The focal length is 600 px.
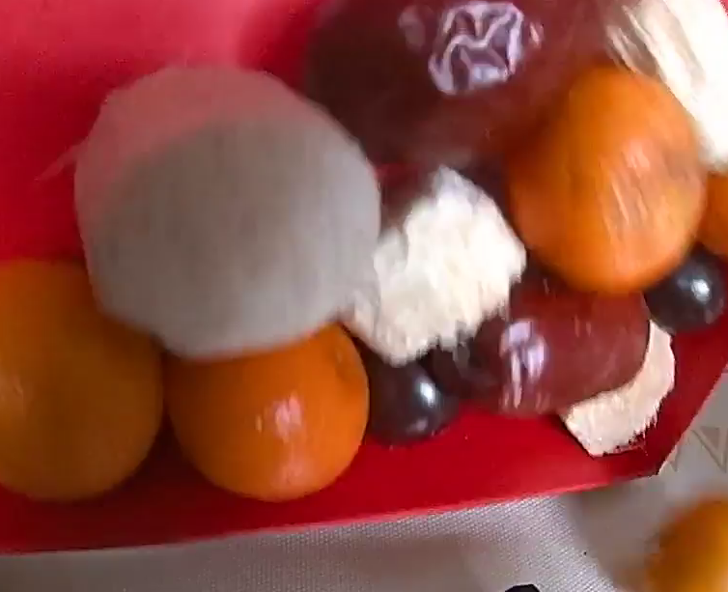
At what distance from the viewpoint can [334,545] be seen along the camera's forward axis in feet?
0.38

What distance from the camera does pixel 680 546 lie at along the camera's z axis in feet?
0.37

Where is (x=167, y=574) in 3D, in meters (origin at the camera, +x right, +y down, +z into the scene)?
(-0.038, 0.055, 0.104)

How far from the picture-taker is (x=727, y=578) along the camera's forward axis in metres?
0.10

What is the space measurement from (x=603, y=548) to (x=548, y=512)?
0.02 m

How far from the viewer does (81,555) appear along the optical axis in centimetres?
10.2

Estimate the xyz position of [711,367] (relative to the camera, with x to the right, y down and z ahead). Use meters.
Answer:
(0.080, 0.012, 0.119)

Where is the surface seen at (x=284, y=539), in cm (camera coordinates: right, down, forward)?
(-1.6, 5.0, 11.5)

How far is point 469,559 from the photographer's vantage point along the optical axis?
119mm

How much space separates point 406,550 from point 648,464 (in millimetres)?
64

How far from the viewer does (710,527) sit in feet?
0.36

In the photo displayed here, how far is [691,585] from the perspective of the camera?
10.4 centimetres

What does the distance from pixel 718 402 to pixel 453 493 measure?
0.12m

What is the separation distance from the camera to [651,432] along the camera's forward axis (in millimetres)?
133

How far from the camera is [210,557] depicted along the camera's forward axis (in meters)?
0.11
